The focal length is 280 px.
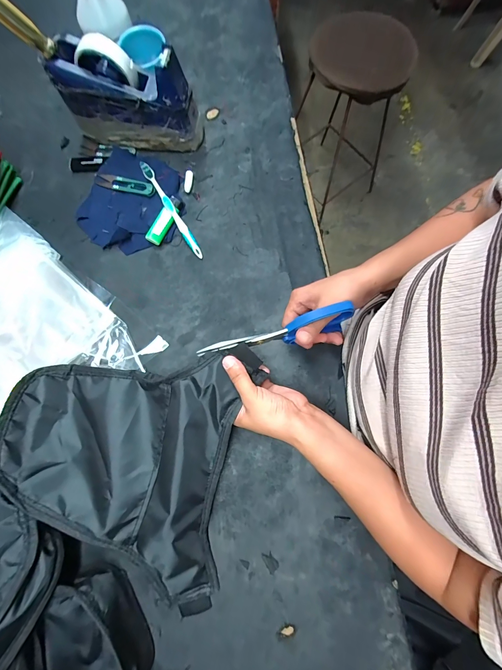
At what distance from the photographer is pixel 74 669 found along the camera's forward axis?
0.300 metres

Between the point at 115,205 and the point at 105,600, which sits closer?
the point at 105,600

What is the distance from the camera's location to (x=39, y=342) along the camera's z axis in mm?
394

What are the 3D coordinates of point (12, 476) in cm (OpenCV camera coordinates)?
(-28.1, 16.7, 32.5)

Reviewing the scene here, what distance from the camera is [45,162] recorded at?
1.574ft

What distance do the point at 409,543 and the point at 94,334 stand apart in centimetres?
44.5

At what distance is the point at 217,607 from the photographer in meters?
0.329

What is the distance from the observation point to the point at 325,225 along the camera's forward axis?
1.354 meters

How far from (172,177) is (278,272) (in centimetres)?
24.0

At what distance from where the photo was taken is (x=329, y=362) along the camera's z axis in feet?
1.285

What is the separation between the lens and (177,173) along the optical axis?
1.518ft

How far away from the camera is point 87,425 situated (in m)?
0.344

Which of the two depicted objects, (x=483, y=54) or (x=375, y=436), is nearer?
(x=375, y=436)

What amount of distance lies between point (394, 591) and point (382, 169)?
1607mm

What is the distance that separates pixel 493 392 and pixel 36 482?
18.00 inches

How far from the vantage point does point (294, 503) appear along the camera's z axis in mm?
350

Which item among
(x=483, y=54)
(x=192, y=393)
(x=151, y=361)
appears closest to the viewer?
(x=192, y=393)

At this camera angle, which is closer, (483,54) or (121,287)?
(121,287)

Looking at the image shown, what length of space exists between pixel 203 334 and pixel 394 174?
58.04 inches

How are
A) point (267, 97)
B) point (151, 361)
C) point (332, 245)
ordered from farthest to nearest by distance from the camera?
1. point (332, 245)
2. point (267, 97)
3. point (151, 361)

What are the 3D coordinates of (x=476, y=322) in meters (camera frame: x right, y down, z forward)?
(0.158, -0.009, 0.193)

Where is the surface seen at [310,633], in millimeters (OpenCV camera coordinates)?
(68, 343, 317)

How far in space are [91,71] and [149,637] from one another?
0.727m
